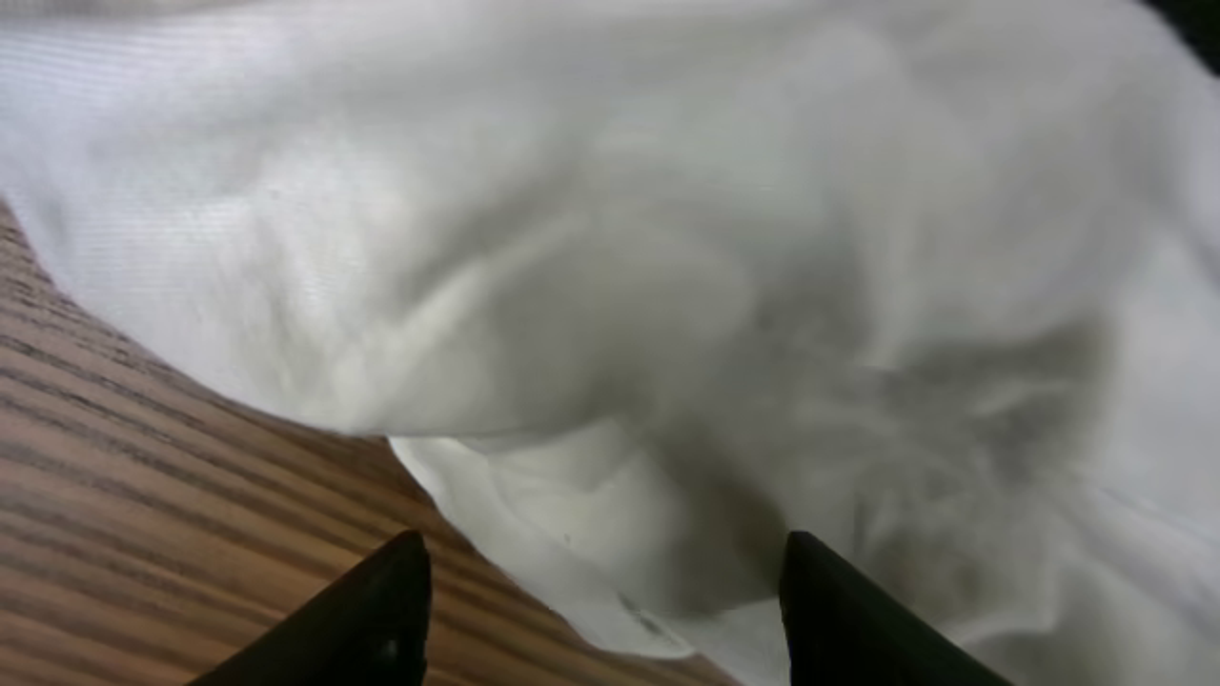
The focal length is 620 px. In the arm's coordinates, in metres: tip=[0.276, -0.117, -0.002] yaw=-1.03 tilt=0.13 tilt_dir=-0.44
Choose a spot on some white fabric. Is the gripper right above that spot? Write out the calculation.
White fabric: at (624, 326)
Going straight down, the gripper lands at: (601, 541)
Offset right in the picture ≈ 0.004 m
Offset up in the picture ≈ 0.036 m
Picture right, in the arm's axes = (cos(yaw), sin(yaw)) = (cos(-1.03), sin(-1.03)) = (0.515, -0.857)
Picture up, in the arm's axes = (-sin(yaw), cos(yaw)) = (0.857, 0.515)
Move = offset right × picture right + offset up × picture up = 0.004 × (0.515, -0.857) + 0.036 × (0.857, 0.515) = (0.033, 0.015) m
Goal = tip + move = (0.276, -0.117) + (0.033, 0.015) = (0.309, -0.102) m
Distance to move = √(0.033² + 0.015²) = 0.036 m
Lined up (within 0.02 m)? 0.036 ≥ 0.02, so no
